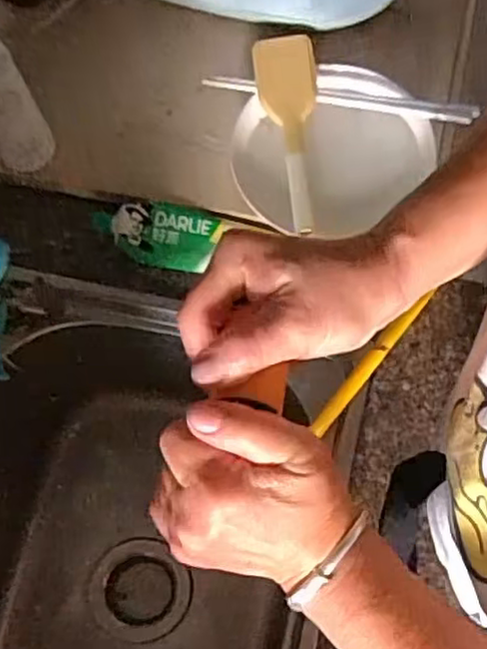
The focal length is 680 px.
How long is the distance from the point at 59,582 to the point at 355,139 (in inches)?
22.23

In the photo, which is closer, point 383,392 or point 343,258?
point 343,258

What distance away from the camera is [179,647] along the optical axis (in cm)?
68.7

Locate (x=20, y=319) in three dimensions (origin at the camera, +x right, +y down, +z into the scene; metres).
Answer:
(-0.195, 0.003, 0.650)

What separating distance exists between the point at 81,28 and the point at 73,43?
1.8 cm

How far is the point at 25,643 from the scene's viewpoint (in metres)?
0.70

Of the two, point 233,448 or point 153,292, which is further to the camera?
point 153,292

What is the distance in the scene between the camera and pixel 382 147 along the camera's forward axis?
2.431ft

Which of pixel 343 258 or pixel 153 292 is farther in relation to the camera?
pixel 153 292

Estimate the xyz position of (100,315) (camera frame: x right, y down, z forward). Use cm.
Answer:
(-12.7, -0.2, 65.6)

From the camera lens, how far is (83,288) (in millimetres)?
662

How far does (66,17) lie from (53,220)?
7.86 inches

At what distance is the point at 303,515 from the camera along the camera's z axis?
288 mm

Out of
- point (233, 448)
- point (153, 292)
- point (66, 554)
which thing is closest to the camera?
point (233, 448)

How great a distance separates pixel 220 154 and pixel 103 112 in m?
0.13

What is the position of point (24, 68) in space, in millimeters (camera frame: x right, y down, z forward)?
(-195, -225, 718)

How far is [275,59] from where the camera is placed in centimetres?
66.4

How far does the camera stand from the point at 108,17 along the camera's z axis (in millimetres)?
753

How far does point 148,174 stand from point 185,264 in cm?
9.3

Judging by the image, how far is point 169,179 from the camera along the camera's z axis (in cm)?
68.0

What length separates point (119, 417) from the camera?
0.76 m

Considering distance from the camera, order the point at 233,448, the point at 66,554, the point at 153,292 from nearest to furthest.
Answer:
the point at 233,448 < the point at 153,292 < the point at 66,554

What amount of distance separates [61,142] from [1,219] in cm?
9.3
